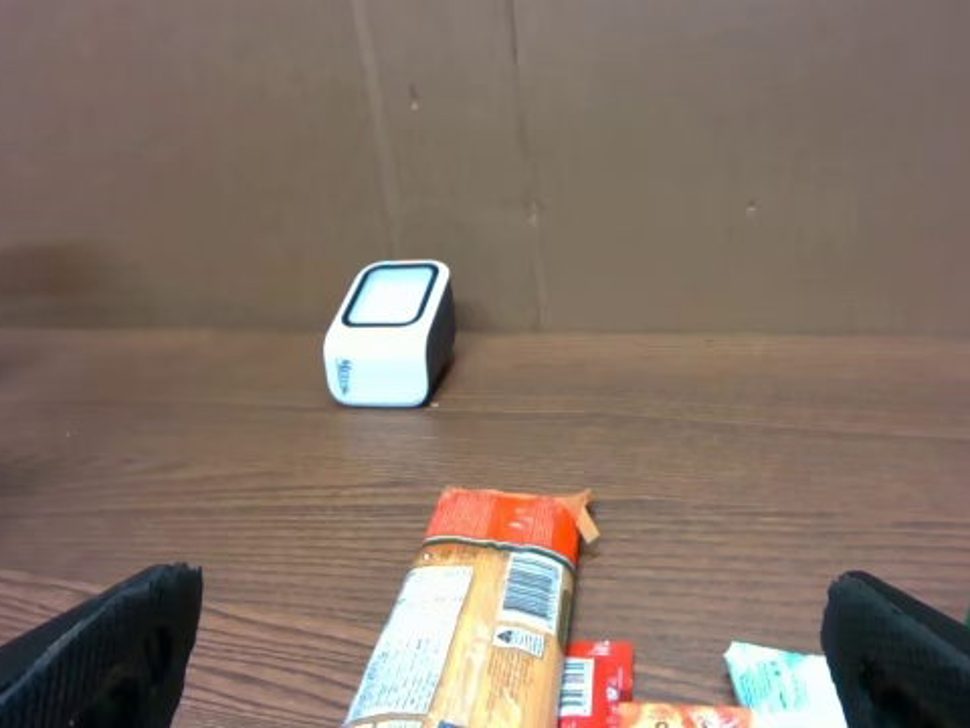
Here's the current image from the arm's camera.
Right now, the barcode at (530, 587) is 0.226 m from the gripper tips.
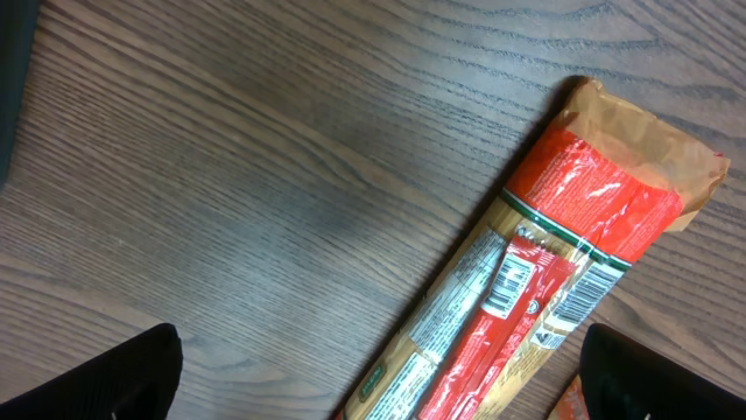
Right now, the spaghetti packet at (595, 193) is 0.143 m from the gripper tips.
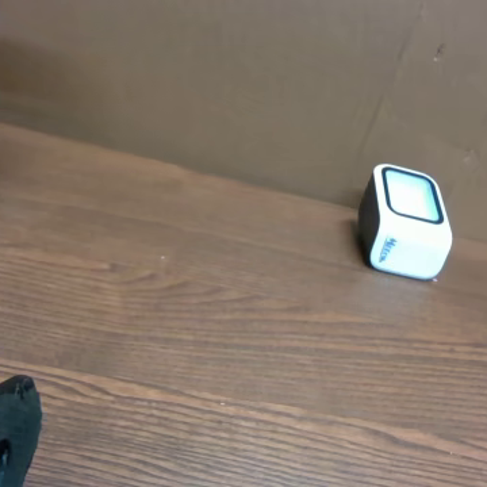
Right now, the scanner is 0.426 m from the gripper tips.
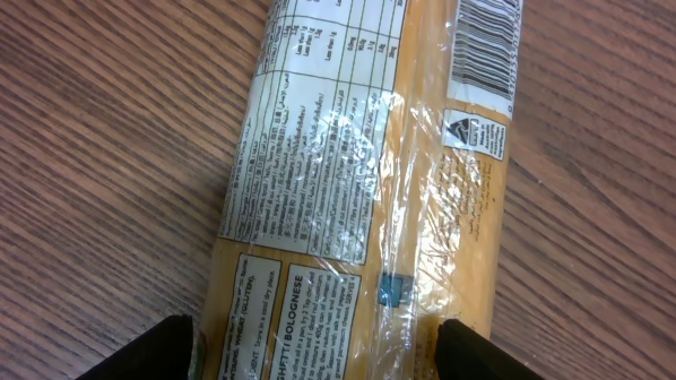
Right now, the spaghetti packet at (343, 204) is 0.035 m from the gripper tips.
